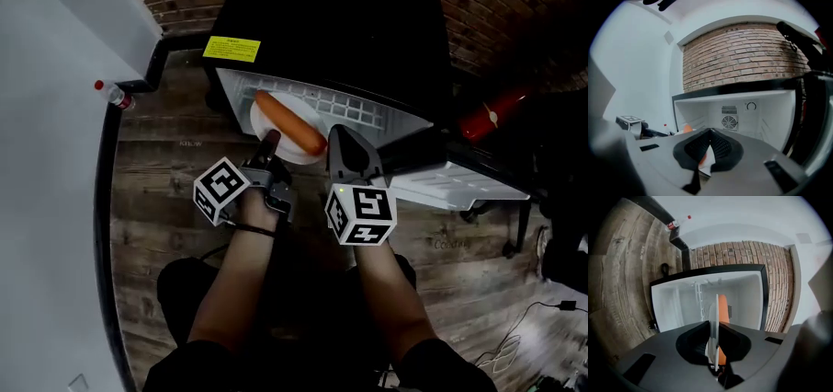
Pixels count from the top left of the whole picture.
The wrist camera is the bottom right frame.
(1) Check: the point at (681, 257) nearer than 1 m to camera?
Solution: Yep.
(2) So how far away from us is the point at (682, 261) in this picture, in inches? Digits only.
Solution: 19.8
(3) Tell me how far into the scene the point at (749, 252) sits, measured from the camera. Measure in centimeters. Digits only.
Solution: 41.6
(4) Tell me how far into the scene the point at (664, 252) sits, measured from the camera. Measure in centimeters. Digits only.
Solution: 29.8
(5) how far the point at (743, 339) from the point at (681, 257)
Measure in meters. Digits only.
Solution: 0.693
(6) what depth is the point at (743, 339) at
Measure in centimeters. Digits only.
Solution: 4.5
